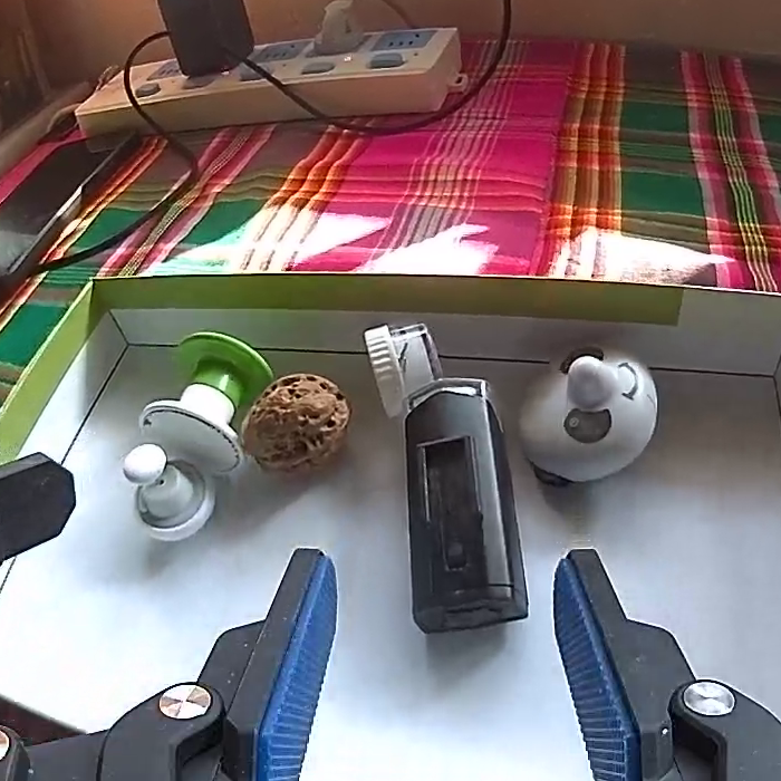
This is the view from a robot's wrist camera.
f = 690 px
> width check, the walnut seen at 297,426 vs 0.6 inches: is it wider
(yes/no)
yes
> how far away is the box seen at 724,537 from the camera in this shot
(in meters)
about 0.172 meters
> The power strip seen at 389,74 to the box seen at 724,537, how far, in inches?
about 11.4 inches
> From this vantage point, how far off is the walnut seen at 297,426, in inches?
about 7.3 inches
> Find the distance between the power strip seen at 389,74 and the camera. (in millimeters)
about 340 millimeters
